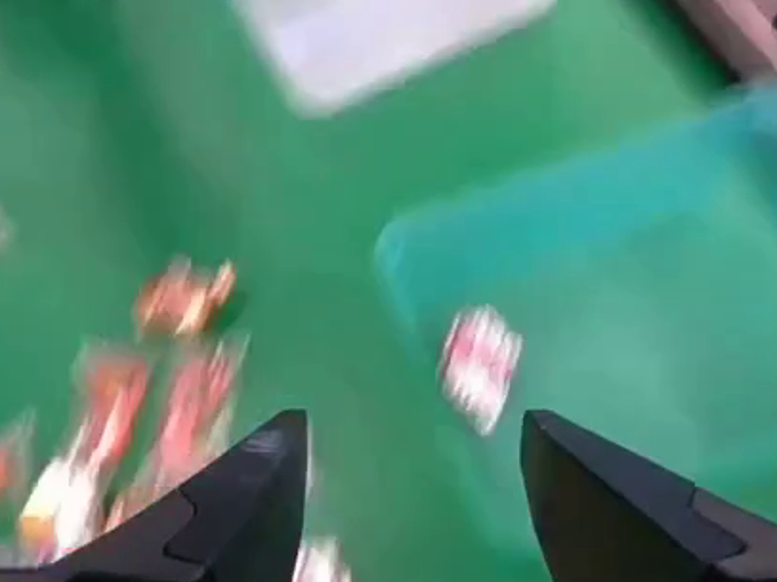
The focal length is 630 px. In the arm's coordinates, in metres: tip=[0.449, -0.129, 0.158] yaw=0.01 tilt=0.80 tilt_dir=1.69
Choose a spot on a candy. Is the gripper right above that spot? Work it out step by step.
Candy: pixel (482, 348)
Where the gripper would land: (443, 549)
Error right in the picture ≈ 0.021 m
Error up in the picture ≈ 0.081 m
Picture right, in the arm's axes = (cos(yaw), sin(yaw)) = (cos(0.01), sin(0.01)) = (1.000, 0.010)
Picture up, in the arm's axes = (-sin(yaw), cos(yaw)) = (-0.010, 1.000)
Move = error right × picture right + error up × picture up = 0.021 × (1.000, 0.010) + 0.081 × (-0.010, 1.000) = (0.020, 0.081) m
Target = tip + move = (0.449, -0.129) + (0.020, 0.081) = (0.469, -0.048) m
Distance to move = √(0.020² + 0.081²) = 0.083 m
Lined up (within 0.02 m)? 0.083 ≥ 0.02, so no
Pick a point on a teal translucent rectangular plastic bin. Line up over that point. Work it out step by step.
Teal translucent rectangular plastic bin: pixel (724, 277)
Where the gripper would land: (443, 549)
Error right in the picture ≈ 0.130 m
Error up in the picture ≈ 0.113 m
Picture right, in the arm's axes = (cos(yaw), sin(yaw)) = (cos(0.01), sin(0.01)) = (1.000, 0.010)
Picture up, in the arm's axes = (-sin(yaw), cos(yaw)) = (-0.010, 1.000)
Move = error right × picture right + error up × picture up = 0.130 × (1.000, 0.010) + 0.113 × (-0.010, 1.000) = (0.129, 0.114) m
Target = tip + move = (0.449, -0.129) + (0.129, 0.114) = (0.578, -0.015) m
Distance to move = √(0.129² + 0.114²) = 0.172 m
Lined up before the move (within 0.02 m)? 0.172 ≥ 0.02, so no
